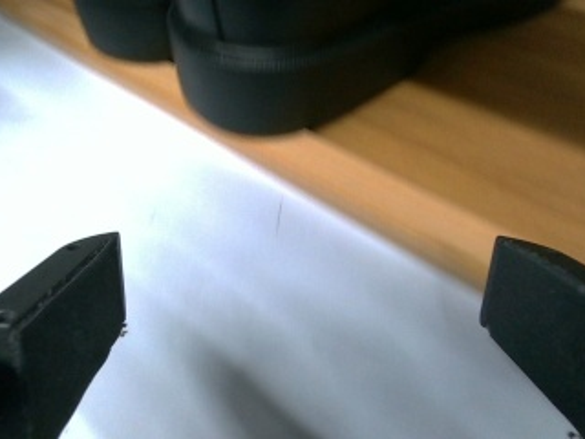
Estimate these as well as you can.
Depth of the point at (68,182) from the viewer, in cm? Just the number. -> 16.2
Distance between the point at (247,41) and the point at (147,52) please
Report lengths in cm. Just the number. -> 7.9
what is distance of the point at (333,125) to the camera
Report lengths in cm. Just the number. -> 17.1
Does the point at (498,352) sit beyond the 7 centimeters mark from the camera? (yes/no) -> Yes
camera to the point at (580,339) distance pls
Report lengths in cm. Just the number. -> 6.9
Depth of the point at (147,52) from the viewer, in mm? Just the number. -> 195
